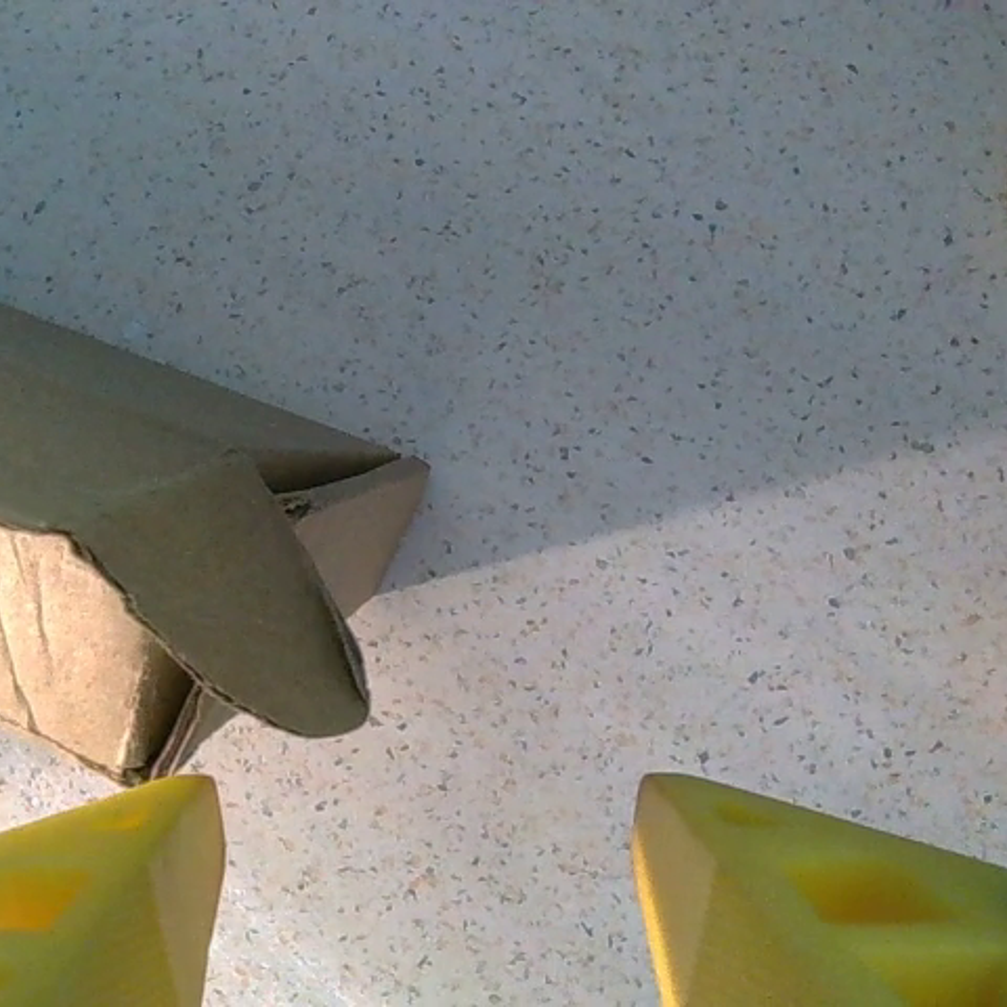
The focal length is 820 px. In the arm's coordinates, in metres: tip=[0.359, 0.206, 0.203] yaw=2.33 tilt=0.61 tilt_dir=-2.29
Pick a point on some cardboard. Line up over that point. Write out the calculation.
Cardboard: at (78, 536)
Going straight down, the gripper lands at: (461, 693)
Offset right in the image ≈ -0.047 m
Offset up in the image ≈ 0.033 m
Image right, in the arm's axes = (cos(yaw), sin(yaw)) = (cos(2.33), sin(2.33)) = (-0.688, 0.725)
Image up, in the arm's axes = (-sin(yaw), cos(yaw)) = (-0.725, -0.688)
Move = offset right · image right + offset up · image up = -0.047 · (-0.688, 0.725) + 0.033 · (-0.725, -0.688) = (0.008, -0.057) m
Target = tip + move = (0.359, 0.206) + (0.008, -0.057) = (0.367, 0.149) m
Distance to move = √(0.008² + (-0.057)²) = 0.058 m
Lined up before the move (within 0.02 m)? 0.058 ≥ 0.02, so no
